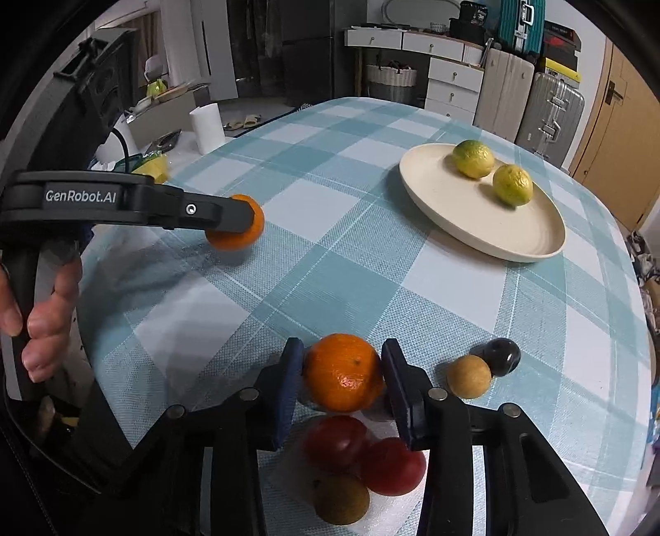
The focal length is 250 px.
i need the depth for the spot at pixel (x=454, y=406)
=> 6.9 cm
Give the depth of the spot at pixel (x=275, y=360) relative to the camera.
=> 15.3 cm
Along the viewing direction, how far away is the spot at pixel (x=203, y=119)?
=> 48.2 cm
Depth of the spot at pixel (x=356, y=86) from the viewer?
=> 178.1 cm
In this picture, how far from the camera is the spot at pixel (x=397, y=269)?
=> 19.6 cm
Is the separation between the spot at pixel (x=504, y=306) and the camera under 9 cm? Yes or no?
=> no
